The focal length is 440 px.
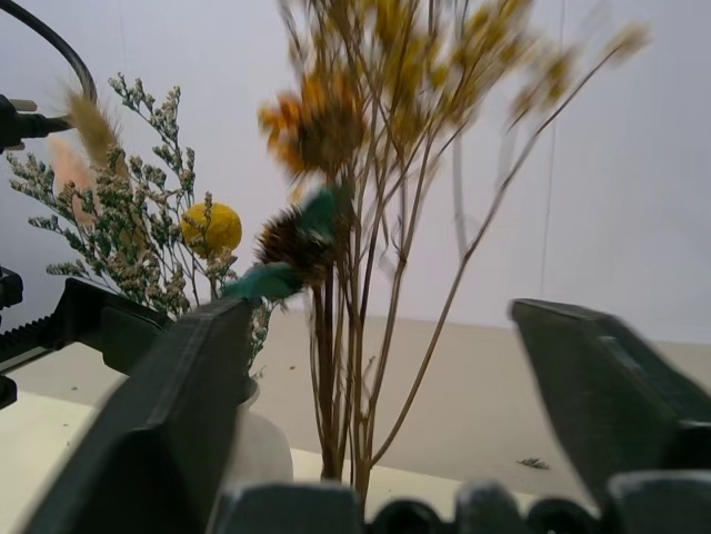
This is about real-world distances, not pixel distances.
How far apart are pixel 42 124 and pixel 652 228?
663 millimetres

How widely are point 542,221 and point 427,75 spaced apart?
1.691 feet

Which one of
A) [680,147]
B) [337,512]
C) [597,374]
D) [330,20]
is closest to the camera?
[337,512]

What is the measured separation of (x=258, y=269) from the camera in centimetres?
13.8

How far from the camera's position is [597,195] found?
23.27 inches

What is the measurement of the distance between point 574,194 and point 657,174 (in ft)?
0.323

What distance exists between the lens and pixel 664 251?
58.2 centimetres

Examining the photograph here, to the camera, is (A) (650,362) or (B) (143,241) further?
(B) (143,241)

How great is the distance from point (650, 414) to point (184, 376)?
0.227ft

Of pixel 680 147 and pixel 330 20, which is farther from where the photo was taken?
pixel 680 147

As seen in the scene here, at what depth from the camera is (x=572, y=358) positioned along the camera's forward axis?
8.0 centimetres

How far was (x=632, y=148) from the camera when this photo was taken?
22.27 inches

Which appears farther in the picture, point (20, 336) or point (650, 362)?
point (20, 336)

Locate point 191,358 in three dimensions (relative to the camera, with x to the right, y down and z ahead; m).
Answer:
(-0.026, 0.015, 0.070)

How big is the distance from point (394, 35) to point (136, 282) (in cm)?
13.6

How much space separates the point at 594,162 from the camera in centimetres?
58.3

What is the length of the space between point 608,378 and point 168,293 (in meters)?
0.159

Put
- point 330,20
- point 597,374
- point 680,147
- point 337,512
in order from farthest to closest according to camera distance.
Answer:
point 680,147 > point 330,20 > point 597,374 > point 337,512

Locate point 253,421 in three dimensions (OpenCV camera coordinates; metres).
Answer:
(-0.054, 0.086, 0.240)

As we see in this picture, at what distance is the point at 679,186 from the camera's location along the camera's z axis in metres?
0.560

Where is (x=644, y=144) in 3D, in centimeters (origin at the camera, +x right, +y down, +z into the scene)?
(37.6, -15.3, 56.0)

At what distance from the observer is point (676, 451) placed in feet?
0.199

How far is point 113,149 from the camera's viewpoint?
179 millimetres
